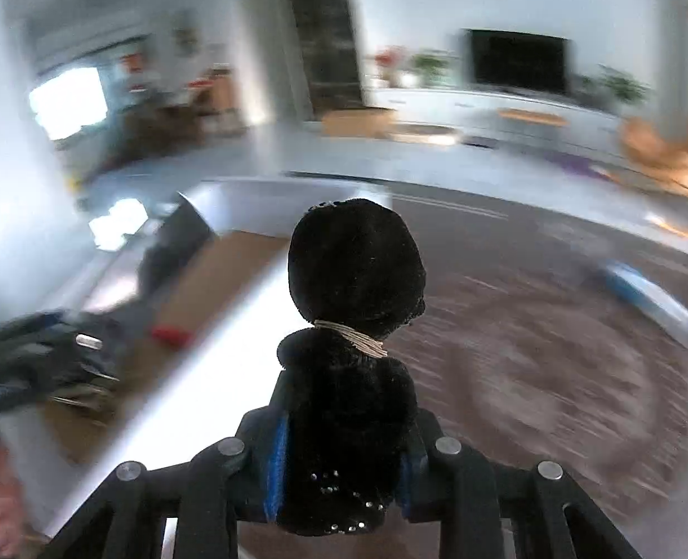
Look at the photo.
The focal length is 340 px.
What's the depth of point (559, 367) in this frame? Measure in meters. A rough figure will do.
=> 0.28 m.
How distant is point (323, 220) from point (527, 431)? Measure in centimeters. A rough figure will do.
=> 25 cm.
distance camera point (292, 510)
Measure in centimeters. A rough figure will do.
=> 9 cm.
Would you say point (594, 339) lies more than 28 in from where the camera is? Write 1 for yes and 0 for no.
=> 0
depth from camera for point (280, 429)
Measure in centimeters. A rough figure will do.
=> 9 cm.
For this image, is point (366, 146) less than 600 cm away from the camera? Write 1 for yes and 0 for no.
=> 1
